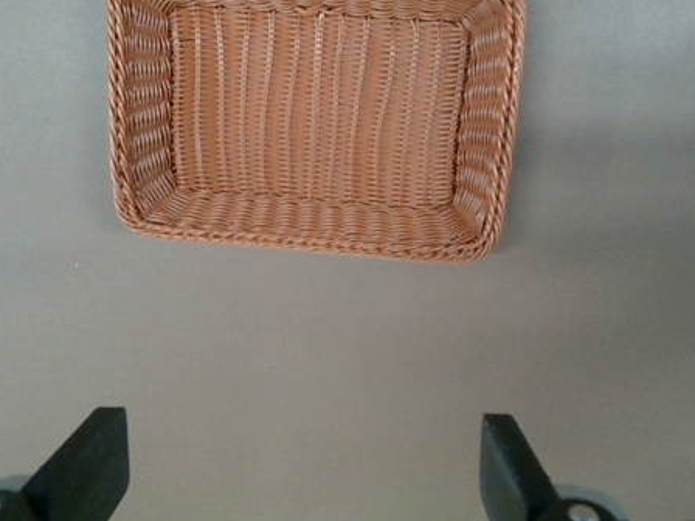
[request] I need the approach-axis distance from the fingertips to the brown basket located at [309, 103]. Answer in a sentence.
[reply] Counting only the direction the gripper points, the brown basket located at [309, 103] is ahead of the jaw tips by 415 mm.
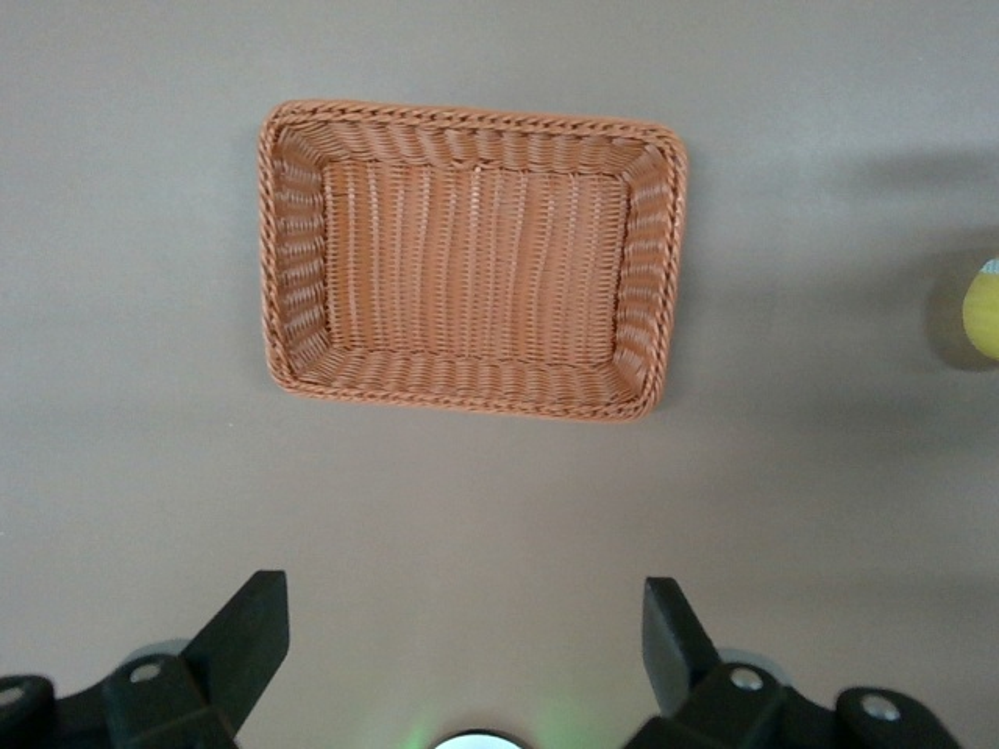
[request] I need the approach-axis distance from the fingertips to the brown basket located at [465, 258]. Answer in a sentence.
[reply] Counting only the direction the gripper points, the brown basket located at [465, 258] is ahead of the jaw tips by 406 mm.
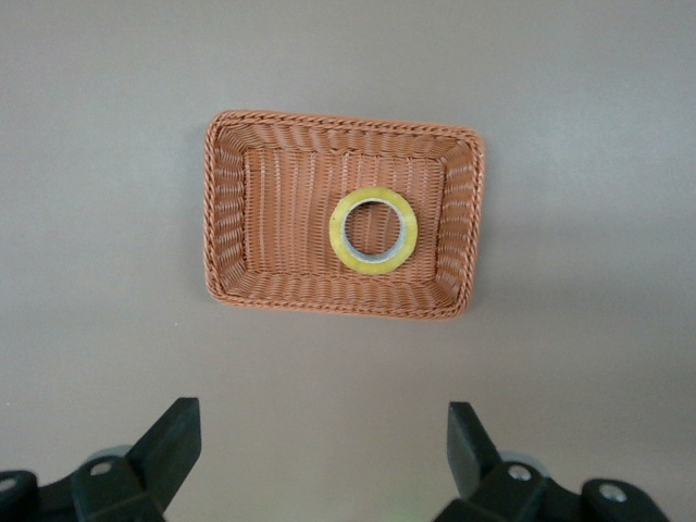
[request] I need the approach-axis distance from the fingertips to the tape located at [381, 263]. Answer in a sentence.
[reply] Counting only the direction the gripper points, the tape located at [381, 263] is ahead of the jaw tips by 391 mm.
